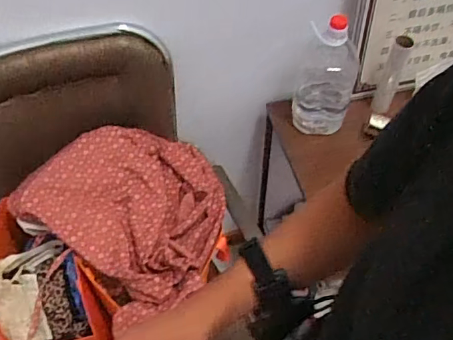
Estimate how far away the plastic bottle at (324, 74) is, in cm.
107.4
